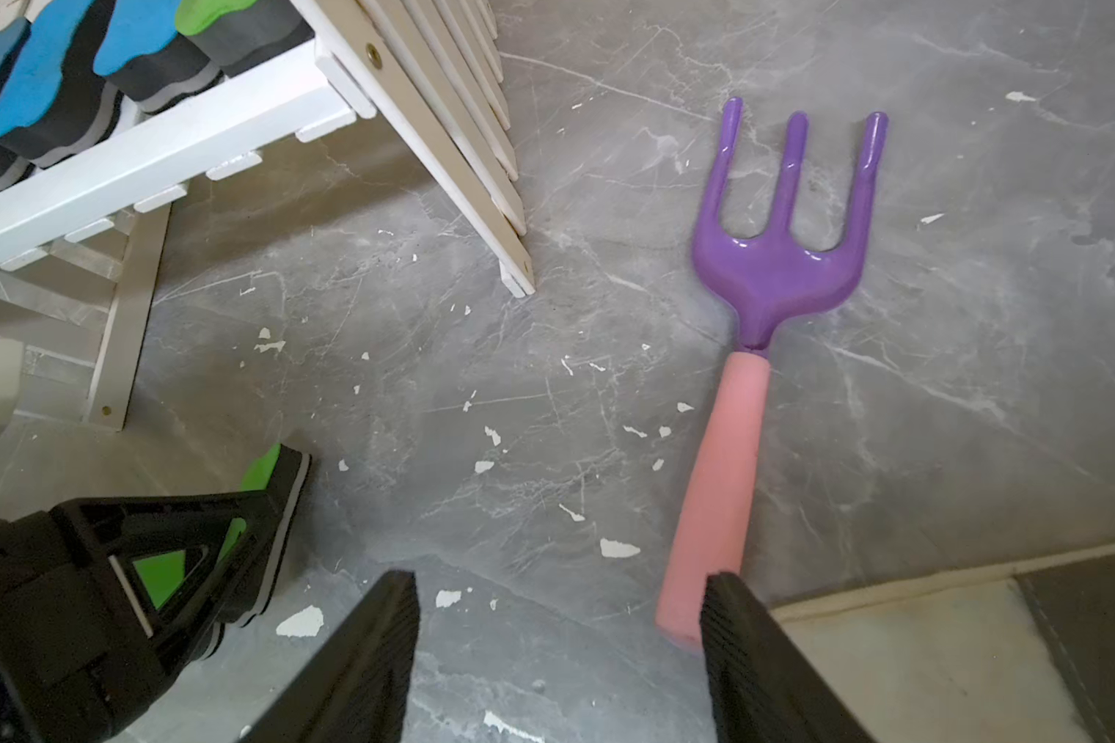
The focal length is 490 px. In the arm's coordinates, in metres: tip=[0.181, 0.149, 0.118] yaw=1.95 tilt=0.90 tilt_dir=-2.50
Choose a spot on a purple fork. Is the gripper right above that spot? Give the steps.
Purple fork: pixel (780, 232)
Going straight down, the gripper lands at: (643, 568)
Gap right in the picture: about 0.071 m
Gap up in the picture: about 0.131 m
Picture right, in the arm's axes = (cos(yaw), sin(yaw)) = (cos(1.95), sin(1.95)) = (-0.370, 0.929)
Picture up, in the arm's axes = (-sin(yaw), cos(yaw)) = (-0.929, -0.370)
Move = gap right * picture right + gap up * picture up = 0.071 * (-0.370, 0.929) + 0.131 * (-0.929, -0.370) = (-0.148, 0.017) m
Target = tip + move = (0.181, 0.149) + (-0.148, 0.017) = (0.033, 0.166) m
Length of the move = sqrt((-0.148)^2 + 0.017^2) = 0.149 m
Lined up (within 0.02 m)? 0.149 >= 0.02, so no
